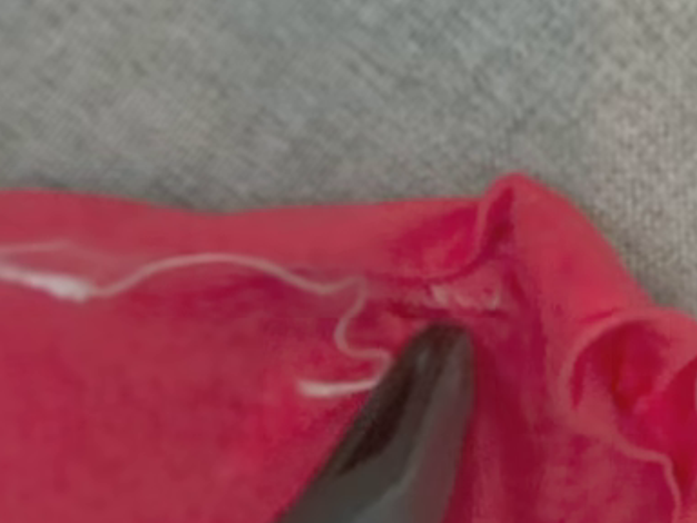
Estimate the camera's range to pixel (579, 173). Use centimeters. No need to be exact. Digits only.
8

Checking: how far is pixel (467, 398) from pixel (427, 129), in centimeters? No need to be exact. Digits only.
3

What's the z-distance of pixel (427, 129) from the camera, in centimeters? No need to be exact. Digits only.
8

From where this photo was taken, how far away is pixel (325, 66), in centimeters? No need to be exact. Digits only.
8

